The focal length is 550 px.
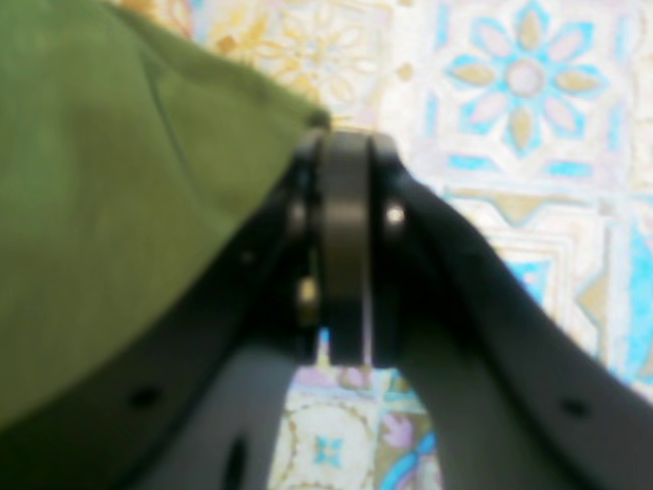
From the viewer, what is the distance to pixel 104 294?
19.5 centimetres

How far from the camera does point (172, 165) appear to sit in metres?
0.196

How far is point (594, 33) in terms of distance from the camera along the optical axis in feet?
0.713

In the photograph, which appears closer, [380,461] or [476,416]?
[476,416]

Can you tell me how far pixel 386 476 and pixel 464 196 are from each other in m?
0.106

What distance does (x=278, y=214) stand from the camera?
0.301 feet

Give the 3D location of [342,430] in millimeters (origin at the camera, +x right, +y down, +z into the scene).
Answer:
(6, 66, 203)

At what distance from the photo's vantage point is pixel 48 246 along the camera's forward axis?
0.642 feet

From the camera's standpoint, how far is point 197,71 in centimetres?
20.5

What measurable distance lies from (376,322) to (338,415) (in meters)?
0.115

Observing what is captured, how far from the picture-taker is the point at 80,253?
7.71 inches

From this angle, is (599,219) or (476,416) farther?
(599,219)

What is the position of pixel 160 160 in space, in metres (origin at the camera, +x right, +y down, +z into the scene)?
(-0.058, -0.030, 0.196)

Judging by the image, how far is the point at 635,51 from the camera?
0.217 meters

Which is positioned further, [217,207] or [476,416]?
[217,207]

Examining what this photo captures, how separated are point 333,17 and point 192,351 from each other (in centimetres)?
18.2

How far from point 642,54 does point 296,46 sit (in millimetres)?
144

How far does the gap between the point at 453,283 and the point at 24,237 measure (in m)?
0.171

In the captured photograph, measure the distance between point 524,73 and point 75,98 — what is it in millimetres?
171

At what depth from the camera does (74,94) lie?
196 mm

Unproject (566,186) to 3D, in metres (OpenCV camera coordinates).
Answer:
(0.095, -0.023, 0.211)
